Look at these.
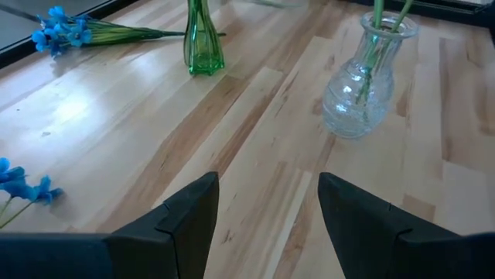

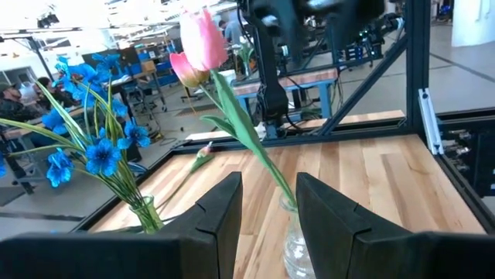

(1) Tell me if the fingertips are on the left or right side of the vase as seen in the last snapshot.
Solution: Right
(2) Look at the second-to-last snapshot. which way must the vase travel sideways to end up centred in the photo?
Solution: Left
